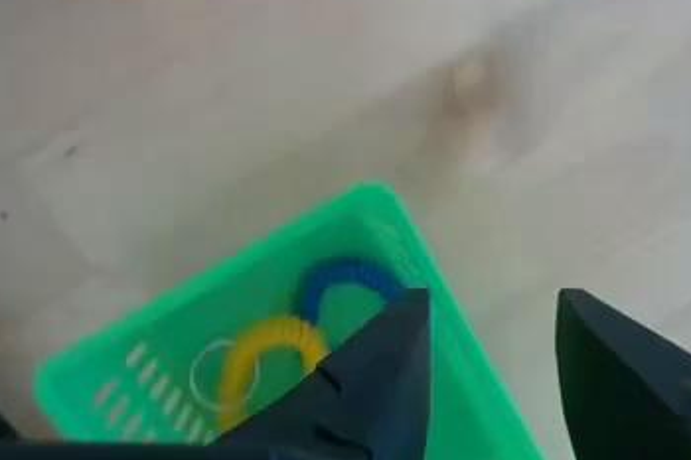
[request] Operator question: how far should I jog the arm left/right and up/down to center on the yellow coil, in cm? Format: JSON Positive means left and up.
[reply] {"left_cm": 6.4, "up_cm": -6.4}
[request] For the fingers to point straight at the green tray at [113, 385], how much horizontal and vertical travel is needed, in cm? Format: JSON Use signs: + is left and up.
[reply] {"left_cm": 11.0, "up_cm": -6.5}
